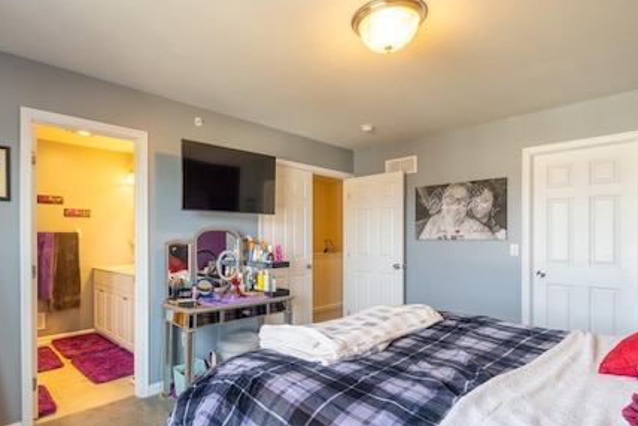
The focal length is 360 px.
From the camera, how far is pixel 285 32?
2.11m

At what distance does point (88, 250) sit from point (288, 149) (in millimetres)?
2807

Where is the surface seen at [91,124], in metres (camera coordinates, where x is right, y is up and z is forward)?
(-1.63, 0.62, 2.45)

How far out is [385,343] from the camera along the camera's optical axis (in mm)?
1691

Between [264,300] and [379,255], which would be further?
[379,255]

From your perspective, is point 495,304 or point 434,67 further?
point 495,304

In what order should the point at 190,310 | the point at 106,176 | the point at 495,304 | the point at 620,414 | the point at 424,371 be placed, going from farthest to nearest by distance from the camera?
1. the point at 106,176
2. the point at 495,304
3. the point at 190,310
4. the point at 424,371
5. the point at 620,414

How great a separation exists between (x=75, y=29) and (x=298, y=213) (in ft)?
8.38

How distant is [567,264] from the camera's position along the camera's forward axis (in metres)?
3.41

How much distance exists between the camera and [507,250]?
3.65 metres

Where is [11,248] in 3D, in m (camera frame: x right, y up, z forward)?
(-1.95, -0.22, 2.06)

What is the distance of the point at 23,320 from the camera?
81.6 inches

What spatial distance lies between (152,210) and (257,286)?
1.11m

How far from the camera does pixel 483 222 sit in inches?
148

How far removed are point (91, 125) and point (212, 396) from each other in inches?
84.2

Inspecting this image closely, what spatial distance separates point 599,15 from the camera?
2.15 metres

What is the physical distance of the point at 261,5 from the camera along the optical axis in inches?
73.8

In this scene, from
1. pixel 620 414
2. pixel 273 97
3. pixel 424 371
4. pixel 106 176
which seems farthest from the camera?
pixel 106 176

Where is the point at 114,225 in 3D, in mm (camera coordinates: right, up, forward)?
(-2713, -177, 4466)

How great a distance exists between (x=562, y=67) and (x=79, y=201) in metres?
4.84

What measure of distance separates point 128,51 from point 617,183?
3.78 meters

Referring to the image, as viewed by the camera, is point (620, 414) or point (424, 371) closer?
point (620, 414)

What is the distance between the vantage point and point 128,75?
2498 mm
